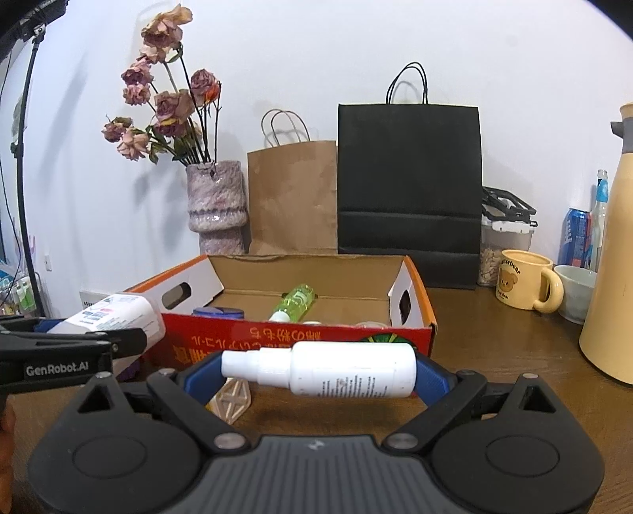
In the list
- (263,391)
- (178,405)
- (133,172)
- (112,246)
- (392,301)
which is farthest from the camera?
(112,246)

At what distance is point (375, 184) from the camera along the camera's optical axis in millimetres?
481

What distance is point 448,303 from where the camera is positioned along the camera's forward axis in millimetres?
432

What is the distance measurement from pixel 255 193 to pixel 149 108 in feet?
1.614

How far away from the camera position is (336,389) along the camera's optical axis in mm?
123

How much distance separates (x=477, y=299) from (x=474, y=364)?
8.05 inches

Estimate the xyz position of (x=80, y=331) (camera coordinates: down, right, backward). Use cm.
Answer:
(3.0, -15.9, -14.7)

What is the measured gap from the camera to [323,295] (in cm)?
46.5

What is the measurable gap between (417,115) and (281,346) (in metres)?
0.438

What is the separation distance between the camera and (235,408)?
217 millimetres

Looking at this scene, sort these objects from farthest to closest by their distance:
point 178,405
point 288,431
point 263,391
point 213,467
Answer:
point 263,391 → point 288,431 → point 178,405 → point 213,467

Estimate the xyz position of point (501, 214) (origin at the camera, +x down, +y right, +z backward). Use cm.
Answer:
(-12.7, 32.7, -43.9)

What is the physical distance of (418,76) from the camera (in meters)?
0.477

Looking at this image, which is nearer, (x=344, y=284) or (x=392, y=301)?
(x=392, y=301)

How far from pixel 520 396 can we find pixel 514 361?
0.865ft

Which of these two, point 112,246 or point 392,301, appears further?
point 112,246

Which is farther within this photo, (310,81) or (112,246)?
(112,246)

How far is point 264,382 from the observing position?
0.125 metres

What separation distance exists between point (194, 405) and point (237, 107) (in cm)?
72.3

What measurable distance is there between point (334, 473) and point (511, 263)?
0.462m

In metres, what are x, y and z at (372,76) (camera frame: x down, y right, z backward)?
(-0.444, 0.115, -0.501)

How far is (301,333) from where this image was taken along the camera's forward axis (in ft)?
0.755

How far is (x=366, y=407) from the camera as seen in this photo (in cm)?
23.2
